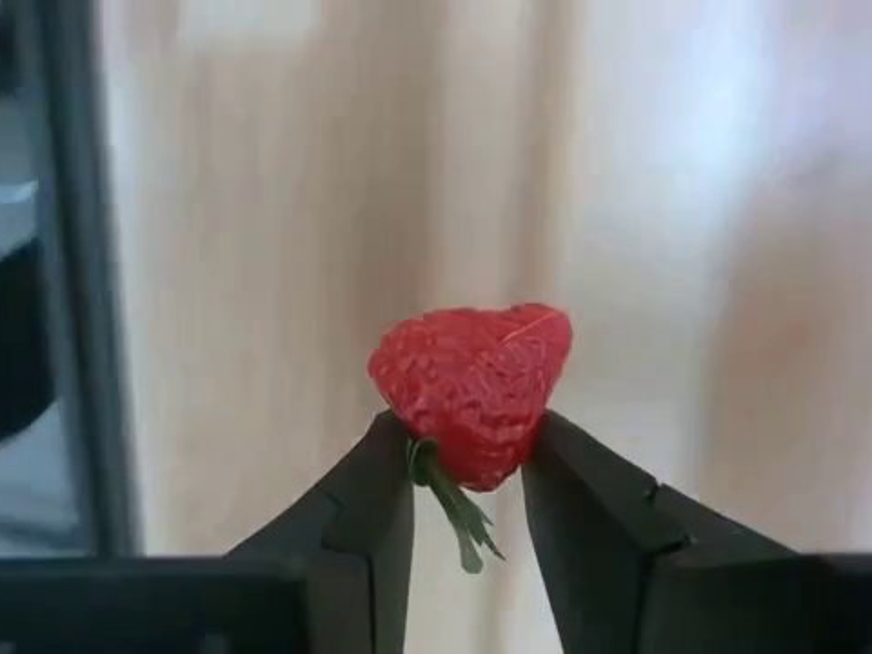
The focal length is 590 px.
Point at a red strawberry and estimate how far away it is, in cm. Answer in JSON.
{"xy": [471, 393], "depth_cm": 9.2}
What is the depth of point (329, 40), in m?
0.12
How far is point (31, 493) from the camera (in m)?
0.17
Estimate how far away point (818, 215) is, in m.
0.12
